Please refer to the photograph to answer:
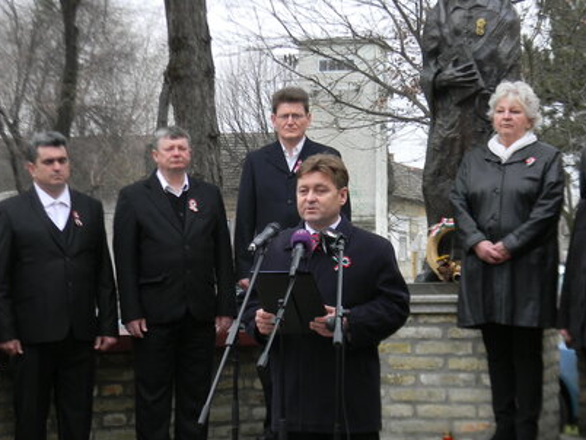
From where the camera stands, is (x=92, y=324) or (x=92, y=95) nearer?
(x=92, y=324)

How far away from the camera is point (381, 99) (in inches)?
875

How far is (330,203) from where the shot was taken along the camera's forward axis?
217 inches

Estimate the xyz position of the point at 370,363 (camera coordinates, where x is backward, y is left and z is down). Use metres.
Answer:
(-5.61, -0.34, 0.62)

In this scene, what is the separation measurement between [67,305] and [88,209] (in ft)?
2.13

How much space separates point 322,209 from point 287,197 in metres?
2.44

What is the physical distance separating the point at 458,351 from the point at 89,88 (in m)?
16.4

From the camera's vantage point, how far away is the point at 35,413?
7725mm

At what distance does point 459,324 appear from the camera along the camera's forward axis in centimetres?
776

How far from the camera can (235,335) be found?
4.95 metres

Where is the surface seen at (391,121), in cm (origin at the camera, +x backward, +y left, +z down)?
(-2238, -169, -168)

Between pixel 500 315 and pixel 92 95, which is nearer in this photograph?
pixel 500 315

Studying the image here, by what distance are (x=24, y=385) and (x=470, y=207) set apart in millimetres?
2859

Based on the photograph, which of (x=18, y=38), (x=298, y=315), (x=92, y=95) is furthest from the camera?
(x=92, y=95)

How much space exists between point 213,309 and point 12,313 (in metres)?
1.24

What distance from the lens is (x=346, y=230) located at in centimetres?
569

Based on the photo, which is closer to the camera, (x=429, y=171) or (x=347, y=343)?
(x=347, y=343)

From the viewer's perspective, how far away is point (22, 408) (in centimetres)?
770

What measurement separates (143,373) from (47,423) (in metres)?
0.79

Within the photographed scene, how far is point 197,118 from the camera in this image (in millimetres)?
11540

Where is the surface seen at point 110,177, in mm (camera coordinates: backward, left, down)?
(-31540, 4414, -1036)

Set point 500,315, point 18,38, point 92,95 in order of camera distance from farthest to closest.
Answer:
point 92,95, point 18,38, point 500,315

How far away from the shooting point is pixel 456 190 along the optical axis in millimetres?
7879
